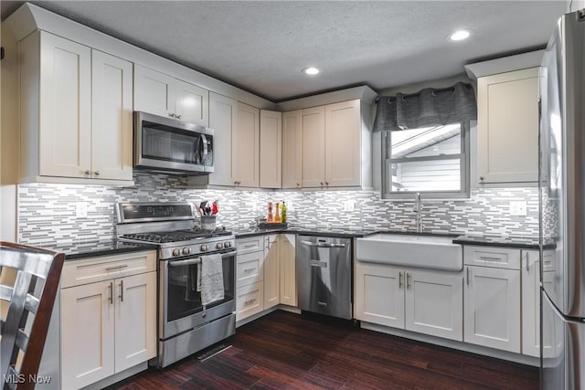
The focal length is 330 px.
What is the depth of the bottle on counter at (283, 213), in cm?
416.4
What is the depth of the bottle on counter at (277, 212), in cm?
421.9
